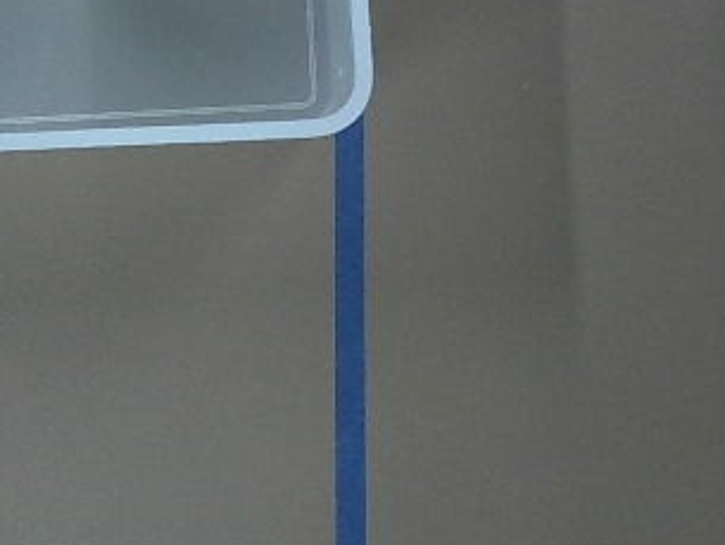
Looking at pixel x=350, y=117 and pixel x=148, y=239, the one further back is pixel x=148, y=239.
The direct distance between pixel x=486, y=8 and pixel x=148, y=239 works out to 13.7 cm.
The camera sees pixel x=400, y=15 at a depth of 36.8 cm.
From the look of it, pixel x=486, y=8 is 36.8 cm from the camera.
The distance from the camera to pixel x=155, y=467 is 37.4 cm.
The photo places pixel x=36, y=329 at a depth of 37.0 cm.
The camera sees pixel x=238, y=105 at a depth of 36.7 cm.
